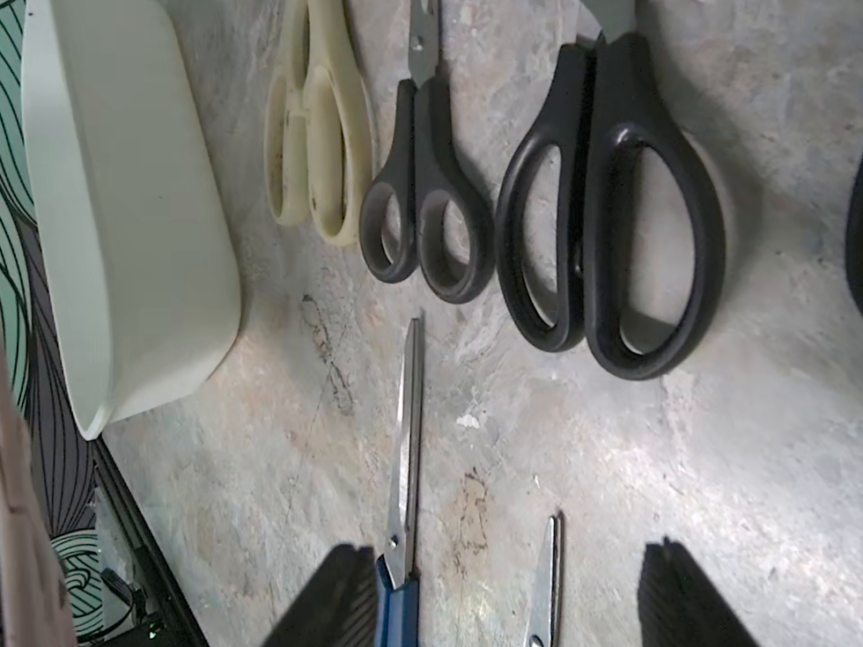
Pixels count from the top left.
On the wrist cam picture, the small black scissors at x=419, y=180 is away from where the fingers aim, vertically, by 19 mm up.
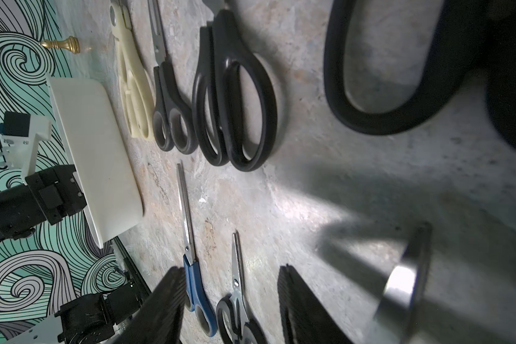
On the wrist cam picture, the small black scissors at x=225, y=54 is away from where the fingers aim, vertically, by 85 mm up.
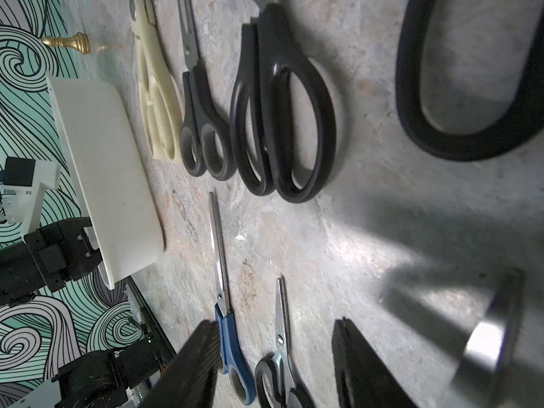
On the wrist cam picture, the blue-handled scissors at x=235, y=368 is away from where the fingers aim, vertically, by 132 mm down.
